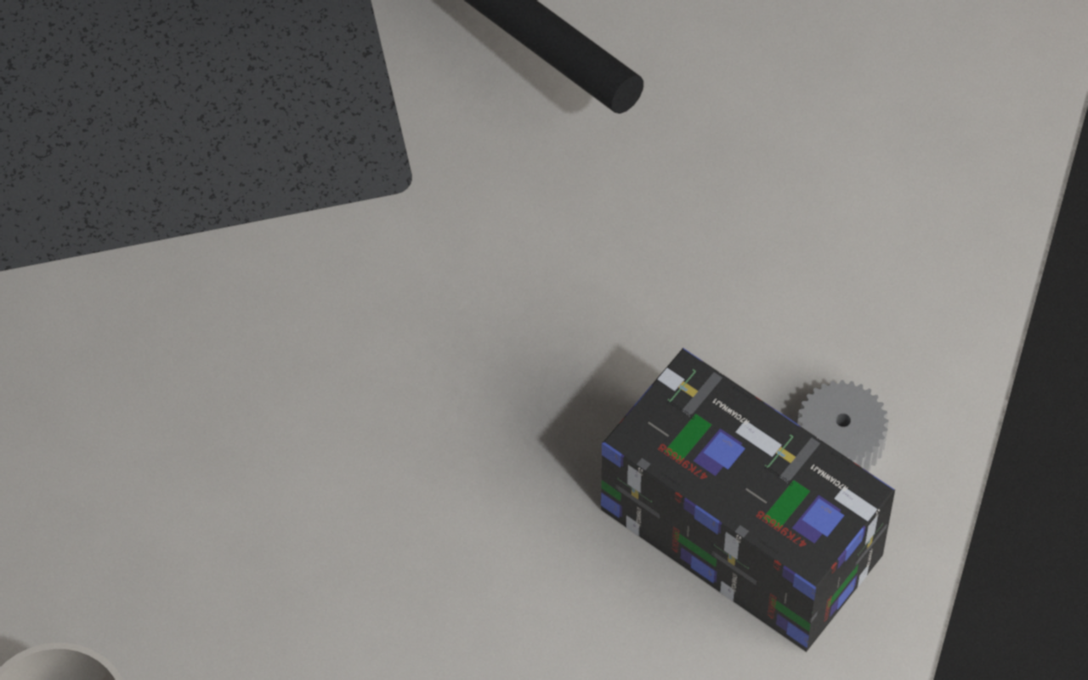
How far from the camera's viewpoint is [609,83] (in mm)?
1704

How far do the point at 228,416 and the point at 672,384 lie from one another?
22.8 cm

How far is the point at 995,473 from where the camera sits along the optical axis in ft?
8.295

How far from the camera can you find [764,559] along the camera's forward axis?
1590mm

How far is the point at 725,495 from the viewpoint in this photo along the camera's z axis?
1.599 meters

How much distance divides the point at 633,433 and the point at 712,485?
4.5 centimetres

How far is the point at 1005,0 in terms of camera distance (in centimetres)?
181.1

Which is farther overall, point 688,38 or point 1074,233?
point 1074,233

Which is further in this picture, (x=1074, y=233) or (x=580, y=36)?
(x=1074, y=233)

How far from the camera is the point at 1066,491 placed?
2.521 metres

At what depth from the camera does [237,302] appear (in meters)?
1.733

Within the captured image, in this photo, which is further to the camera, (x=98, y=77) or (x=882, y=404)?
(x=98, y=77)

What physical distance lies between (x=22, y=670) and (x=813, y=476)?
368 mm

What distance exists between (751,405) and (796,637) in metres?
0.112

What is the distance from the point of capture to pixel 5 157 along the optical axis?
177.2 cm

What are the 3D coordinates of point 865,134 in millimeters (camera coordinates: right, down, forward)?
(163, -104, 1774)

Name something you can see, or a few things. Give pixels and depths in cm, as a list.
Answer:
- gear (847, 421): 168.3 cm

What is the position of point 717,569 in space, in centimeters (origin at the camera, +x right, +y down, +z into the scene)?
(8.1, 10.7, 163.7)
